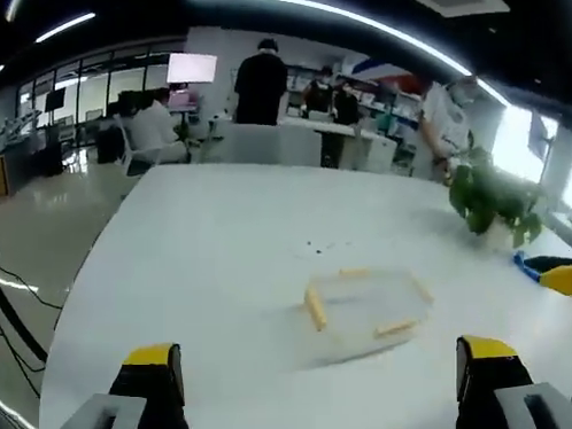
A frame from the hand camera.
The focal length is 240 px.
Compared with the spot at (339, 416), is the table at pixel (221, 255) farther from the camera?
yes

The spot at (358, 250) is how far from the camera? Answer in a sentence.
Looking through the camera, the spot at (358, 250) is about 518 mm away.

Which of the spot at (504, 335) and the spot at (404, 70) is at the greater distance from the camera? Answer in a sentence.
In terms of distance to the camera, between the spot at (504, 335) and the spot at (404, 70) the larger belongs to the spot at (404, 70).

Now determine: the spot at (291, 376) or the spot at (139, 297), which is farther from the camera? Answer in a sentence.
Of the spot at (291, 376) and the spot at (139, 297), the camera is farther from the spot at (139, 297).

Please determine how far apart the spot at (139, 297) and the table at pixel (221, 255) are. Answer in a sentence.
The distance separating the spot at (139, 297) and the table at pixel (221, 255) is roughly 180 mm.

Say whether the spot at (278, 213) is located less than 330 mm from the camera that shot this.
no

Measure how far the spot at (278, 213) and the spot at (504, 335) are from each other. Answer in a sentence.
The real-world distance between the spot at (278, 213) and the spot at (504, 335) is approximately 608 mm.

